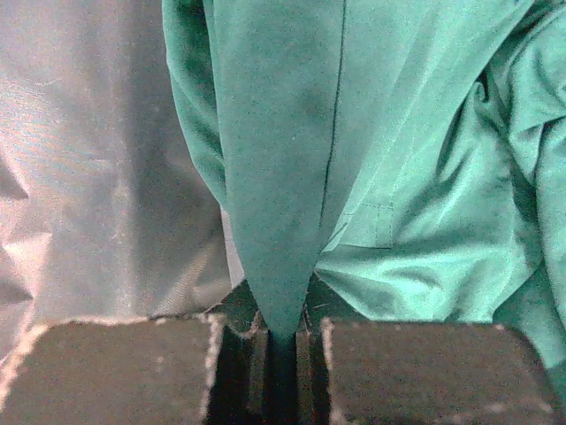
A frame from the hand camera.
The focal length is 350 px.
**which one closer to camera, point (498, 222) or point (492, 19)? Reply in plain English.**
In this photo, of point (498, 222) and point (492, 19), the one closer to the camera is point (492, 19).

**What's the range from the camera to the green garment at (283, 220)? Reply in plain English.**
Relative to the camera, the green garment at (283, 220) sits at a depth of 9.3 centimeters.

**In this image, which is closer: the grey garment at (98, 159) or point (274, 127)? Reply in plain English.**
Between point (274, 127) and the grey garment at (98, 159), the nearer to the camera turns out to be point (274, 127).

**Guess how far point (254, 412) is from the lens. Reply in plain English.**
The depth of point (254, 412) is 6.1 centimeters.

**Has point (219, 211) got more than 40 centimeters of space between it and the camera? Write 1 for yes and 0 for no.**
0

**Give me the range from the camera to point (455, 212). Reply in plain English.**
Looking through the camera, point (455, 212) is about 19.6 centimeters away.

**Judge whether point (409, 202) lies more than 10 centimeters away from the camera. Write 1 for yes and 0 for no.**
1

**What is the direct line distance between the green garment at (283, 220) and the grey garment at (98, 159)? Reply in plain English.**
As the crow flies, the green garment at (283, 220) to the grey garment at (98, 159) is 13.9 centimeters.

